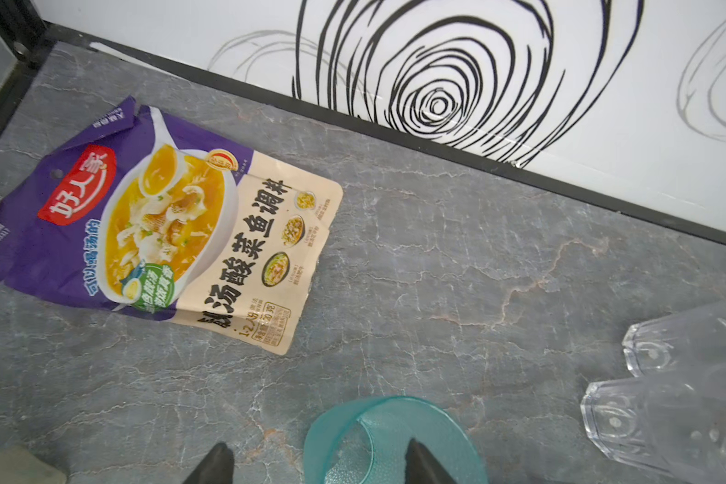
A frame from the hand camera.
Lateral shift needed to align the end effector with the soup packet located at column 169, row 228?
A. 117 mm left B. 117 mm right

A

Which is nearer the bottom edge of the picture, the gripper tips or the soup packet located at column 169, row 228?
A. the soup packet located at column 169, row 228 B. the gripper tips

B

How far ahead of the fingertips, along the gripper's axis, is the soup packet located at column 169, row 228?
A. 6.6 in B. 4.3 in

A

